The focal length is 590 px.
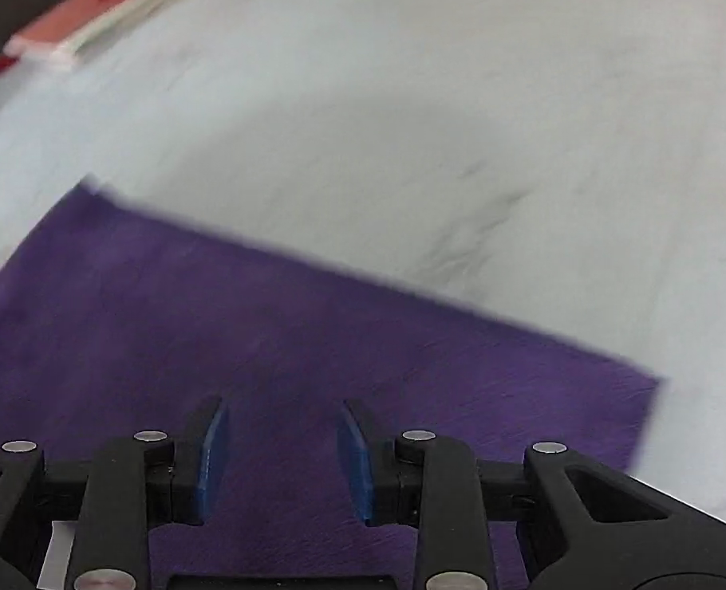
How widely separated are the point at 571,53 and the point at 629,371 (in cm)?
23.1

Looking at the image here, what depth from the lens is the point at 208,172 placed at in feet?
1.117

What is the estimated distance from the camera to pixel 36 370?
0.842 ft

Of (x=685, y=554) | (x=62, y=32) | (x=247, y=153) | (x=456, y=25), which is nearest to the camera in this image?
(x=685, y=554)

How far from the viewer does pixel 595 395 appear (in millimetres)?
192

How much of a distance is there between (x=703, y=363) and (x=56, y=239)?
1.102 ft

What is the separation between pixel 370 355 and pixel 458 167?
119mm

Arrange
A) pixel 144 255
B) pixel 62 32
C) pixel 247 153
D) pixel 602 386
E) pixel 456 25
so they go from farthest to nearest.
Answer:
1. pixel 62 32
2. pixel 456 25
3. pixel 247 153
4. pixel 144 255
5. pixel 602 386

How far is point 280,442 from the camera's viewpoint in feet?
0.681

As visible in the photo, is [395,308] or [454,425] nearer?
[454,425]

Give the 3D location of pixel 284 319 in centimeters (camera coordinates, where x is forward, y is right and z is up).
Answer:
(24.4, -3.2, -1.0)

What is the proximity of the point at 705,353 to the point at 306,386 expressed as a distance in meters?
0.152

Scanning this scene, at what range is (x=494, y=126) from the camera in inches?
12.06

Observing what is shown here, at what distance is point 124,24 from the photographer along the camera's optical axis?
55.8 cm

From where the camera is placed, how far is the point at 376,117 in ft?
1.104

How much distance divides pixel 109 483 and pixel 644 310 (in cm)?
20.2

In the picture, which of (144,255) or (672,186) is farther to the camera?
(144,255)

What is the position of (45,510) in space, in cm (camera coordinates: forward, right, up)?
(8.0, -4.9, -3.5)

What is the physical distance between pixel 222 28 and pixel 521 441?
0.455 meters

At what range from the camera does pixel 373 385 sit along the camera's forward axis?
21.5 centimetres

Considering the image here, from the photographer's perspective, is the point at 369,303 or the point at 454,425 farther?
the point at 369,303

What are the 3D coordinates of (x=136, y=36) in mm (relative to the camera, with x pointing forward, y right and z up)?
(545, -229, 270)

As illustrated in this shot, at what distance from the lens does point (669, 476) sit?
0.564ft
